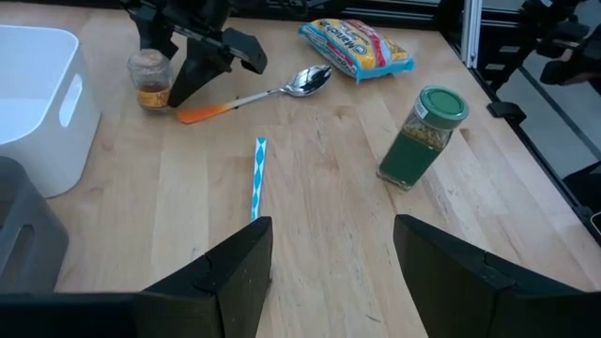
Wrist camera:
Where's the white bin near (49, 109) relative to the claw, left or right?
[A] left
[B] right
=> [A] left
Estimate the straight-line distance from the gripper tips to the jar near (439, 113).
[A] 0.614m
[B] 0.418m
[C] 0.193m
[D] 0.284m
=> [C] 0.193m
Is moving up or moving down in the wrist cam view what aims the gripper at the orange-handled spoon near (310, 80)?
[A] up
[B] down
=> [A] up
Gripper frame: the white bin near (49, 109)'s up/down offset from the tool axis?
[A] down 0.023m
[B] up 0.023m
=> [B] up 0.023m
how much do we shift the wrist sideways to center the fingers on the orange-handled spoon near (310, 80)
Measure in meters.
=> Left 0.002m.
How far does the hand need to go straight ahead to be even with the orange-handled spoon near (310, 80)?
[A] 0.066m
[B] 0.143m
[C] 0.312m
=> [C] 0.312m
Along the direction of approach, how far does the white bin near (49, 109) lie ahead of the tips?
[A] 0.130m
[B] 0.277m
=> [A] 0.130m
